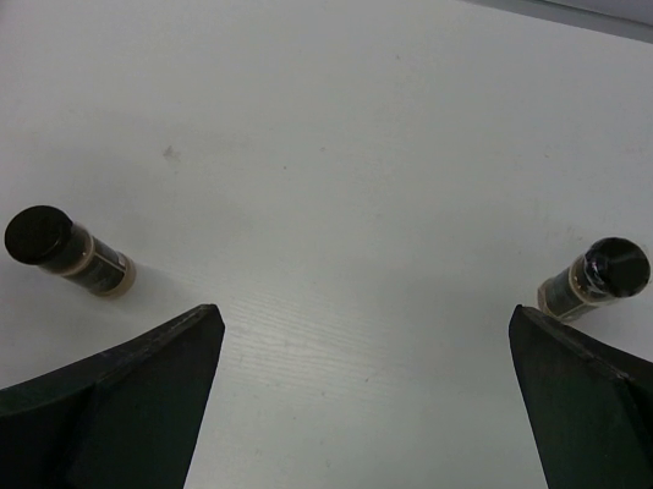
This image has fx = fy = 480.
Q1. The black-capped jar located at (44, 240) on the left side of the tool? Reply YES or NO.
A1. YES.

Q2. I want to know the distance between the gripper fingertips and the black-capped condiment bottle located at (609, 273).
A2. 0.221 m.

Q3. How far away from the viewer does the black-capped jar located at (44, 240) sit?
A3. 0.305 m.

